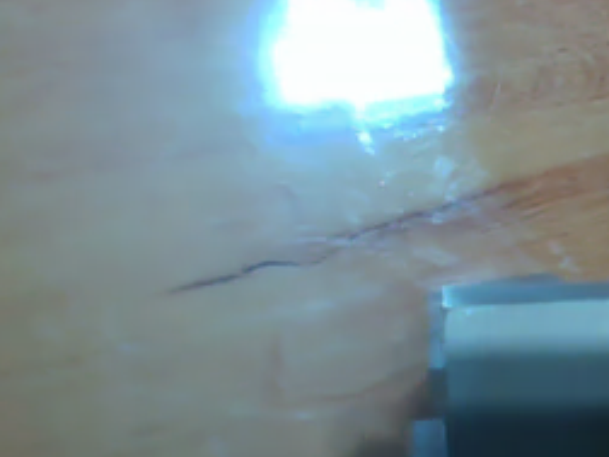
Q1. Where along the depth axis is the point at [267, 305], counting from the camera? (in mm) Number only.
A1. 503

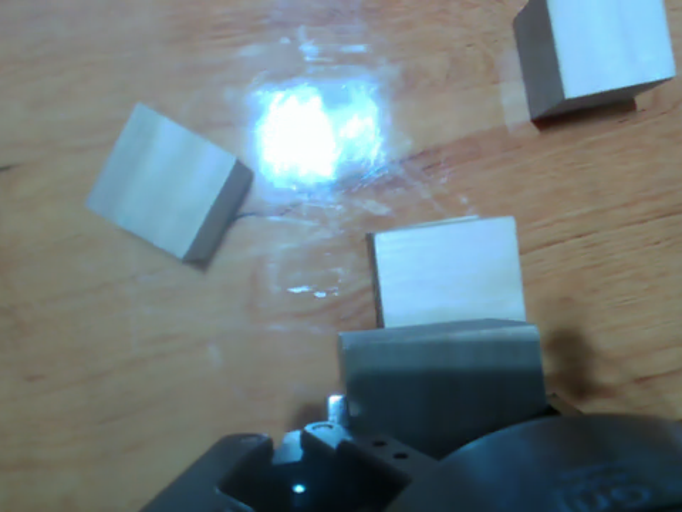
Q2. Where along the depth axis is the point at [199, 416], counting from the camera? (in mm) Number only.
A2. 394

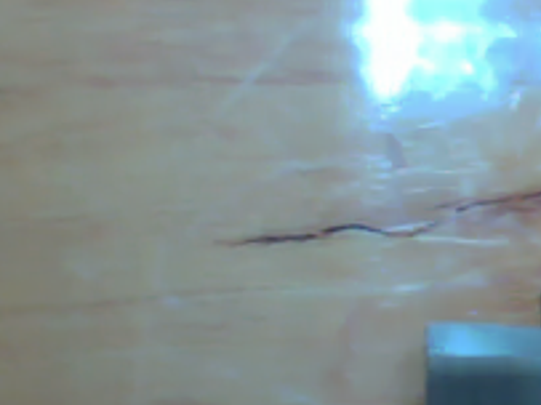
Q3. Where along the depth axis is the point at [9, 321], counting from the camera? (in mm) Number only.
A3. 461

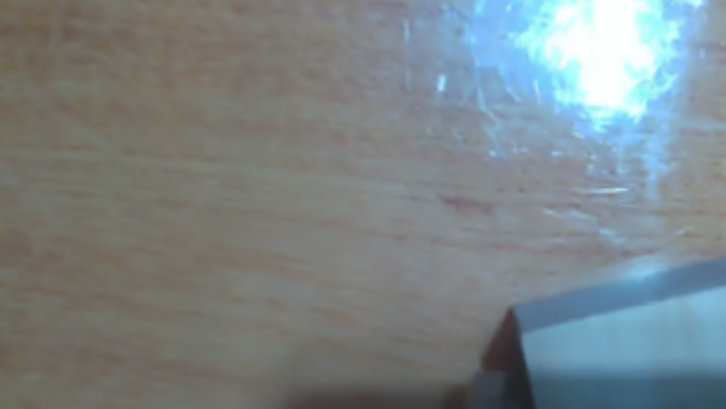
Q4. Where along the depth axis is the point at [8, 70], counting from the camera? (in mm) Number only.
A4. 257

